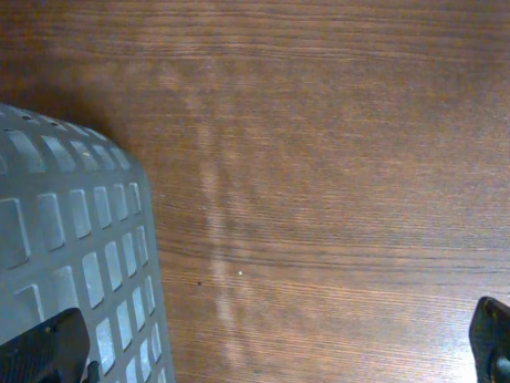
tool tip to the grey perforated basket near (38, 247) along axis: 2.1 inches
hand lateral shift for the grey perforated basket: 3.8 inches to the left
